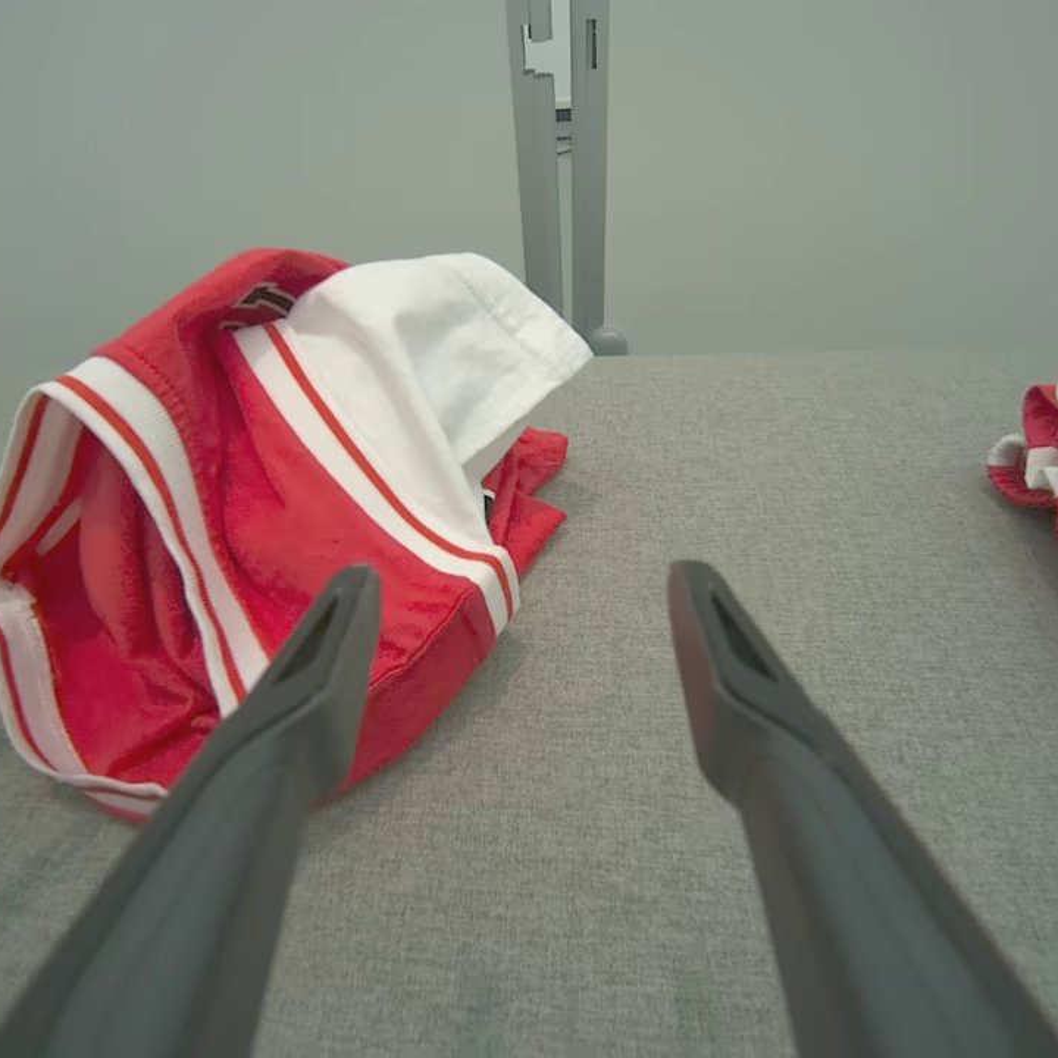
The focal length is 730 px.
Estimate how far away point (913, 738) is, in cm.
21.4
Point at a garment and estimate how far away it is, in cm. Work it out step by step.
Position in the image: (219, 440)
Endpoints: (25, 397), (498, 637)
Size in pixels = √((498 − 25)² + (637 − 397)²) = 530 px
Physical size ≈ 15.1 cm
Distance = focal length × physical size / size in pixels = 730 × 15.1 / 530 = 20.8 cm
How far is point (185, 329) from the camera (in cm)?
20.9
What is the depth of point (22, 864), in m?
0.206
